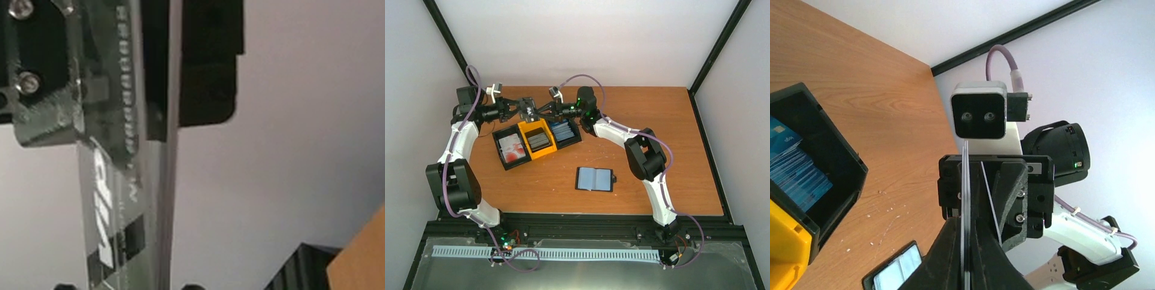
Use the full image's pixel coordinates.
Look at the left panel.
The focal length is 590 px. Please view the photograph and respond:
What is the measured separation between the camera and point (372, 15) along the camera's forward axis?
0.52 m

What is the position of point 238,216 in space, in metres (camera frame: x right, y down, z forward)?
(0.049, 0.078, 0.670)

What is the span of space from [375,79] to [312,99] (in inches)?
2.32

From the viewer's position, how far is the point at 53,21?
155mm

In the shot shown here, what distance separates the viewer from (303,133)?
23.68 inches

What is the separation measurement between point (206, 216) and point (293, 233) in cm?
10.0

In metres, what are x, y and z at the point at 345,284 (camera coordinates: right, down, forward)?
(0.137, 0.126, 0.558)

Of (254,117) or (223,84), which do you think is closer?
(223,84)

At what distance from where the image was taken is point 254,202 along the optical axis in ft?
2.15

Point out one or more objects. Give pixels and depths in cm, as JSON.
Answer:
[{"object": "grey printed card", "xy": [123, 157], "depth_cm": 7.9}]

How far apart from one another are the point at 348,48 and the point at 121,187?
49.6 centimetres

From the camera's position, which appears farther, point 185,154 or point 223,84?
point 185,154

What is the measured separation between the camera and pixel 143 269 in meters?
0.08

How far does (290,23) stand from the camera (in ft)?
1.74

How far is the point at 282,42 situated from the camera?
1.779 feet

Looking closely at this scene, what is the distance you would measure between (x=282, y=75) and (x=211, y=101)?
0.38 m

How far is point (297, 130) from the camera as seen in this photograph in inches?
23.59
